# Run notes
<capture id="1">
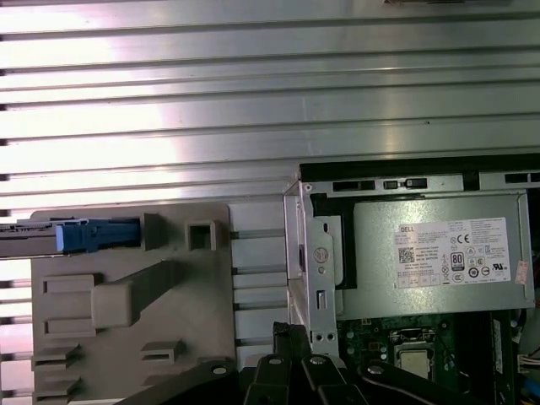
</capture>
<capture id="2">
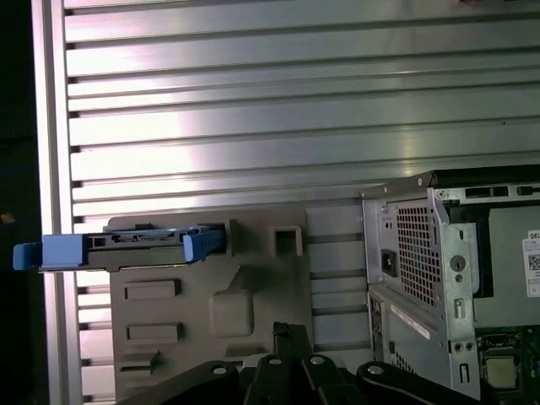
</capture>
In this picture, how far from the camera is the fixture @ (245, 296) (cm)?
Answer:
22.7 centimetres
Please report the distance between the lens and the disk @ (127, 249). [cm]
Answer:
21.7 centimetres
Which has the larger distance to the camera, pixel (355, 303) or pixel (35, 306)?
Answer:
pixel (35, 306)
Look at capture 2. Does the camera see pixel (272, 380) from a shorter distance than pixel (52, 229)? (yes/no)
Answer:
yes
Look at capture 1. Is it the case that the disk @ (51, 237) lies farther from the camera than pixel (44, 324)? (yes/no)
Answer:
no
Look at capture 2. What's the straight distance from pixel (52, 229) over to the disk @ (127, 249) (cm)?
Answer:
21.7 centimetres
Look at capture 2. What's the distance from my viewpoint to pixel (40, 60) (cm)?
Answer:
37.8 centimetres
